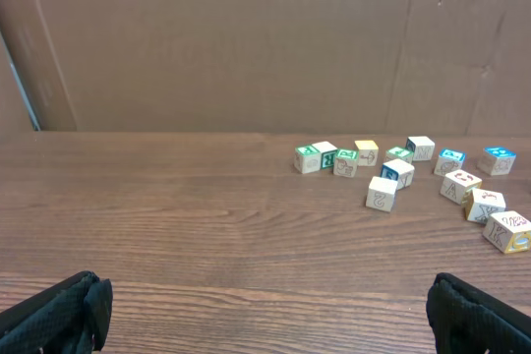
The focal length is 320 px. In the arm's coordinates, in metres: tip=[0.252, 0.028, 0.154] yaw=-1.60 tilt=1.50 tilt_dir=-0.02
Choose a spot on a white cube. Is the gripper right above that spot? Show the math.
White cube: pixel (382, 187)
Where the gripper would land: below the picture
Offset right in the picture ≈ 0.148 m
Offset up in the picture ≈ 0.263 m
Picture right, in the arm's axes = (cos(yaw), sin(yaw)) = (cos(-1.60), sin(-1.60)) = (-0.029, -1.000)
Picture up, in the arm's axes = (-sin(yaw), cos(yaw)) = (1.000, -0.029)
Move = offset right * picture right + offset up * picture up = 0.148 * (-0.029, -1.000) + 0.263 * (1.000, -0.029) = (0.259, -0.156) m
Goal = tip + move = (0.252, 0.028) + (0.259, -0.156) = (0.511, -0.128) m
Distance to move = sqrt(0.259^2 + (-0.156)^2) = 0.302 m
Lined up (within 0.02 m)? 0.302 >= 0.02, so no
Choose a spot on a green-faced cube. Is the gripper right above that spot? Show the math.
Green-faced cube: pixel (345, 167)
Where the gripper would land: below the picture
Offset right in the picture ≈ 0.124 m
Offset up in the picture ≈ 0.343 m
Picture right, in the arm's axes = (cos(yaw), sin(yaw)) = (cos(-1.60), sin(-1.60)) = (-0.029, -1.000)
Picture up, in the arm's axes = (-sin(yaw), cos(yaw)) = (1.000, -0.029)
Move = offset right * picture right + offset up * picture up = 0.124 * (-0.029, -1.000) + 0.343 * (1.000, -0.029) = (0.339, -0.134) m
Goal = tip + move = (0.252, 0.028) + (0.339, -0.134) = (0.591, -0.106) m
Distance to move = sqrt(0.339^2 + (-0.134)^2) = 0.365 m
Lined up (within 0.02 m)? 0.365 >= 0.02, so no
